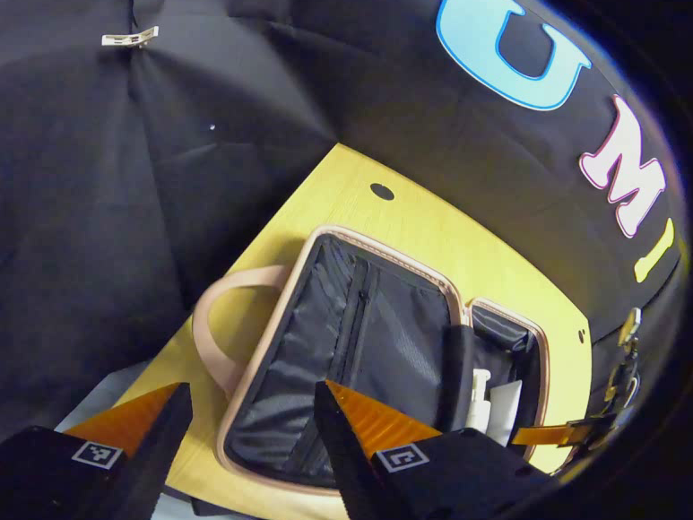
From the viewpoint of this photo, the point at (x=405, y=155) is 0.633 metres away.
The range from the camera to the point at (x=428, y=329) is 0.338 metres.
The depth of the point at (x=466, y=342) is 0.329 metres.
Seen from the camera, the point at (x=278, y=338) lies at a depth of 0.245 metres.
The straight-line distance between the point at (x=78, y=252) and the point at (x=278, y=338) is 0.442 metres.
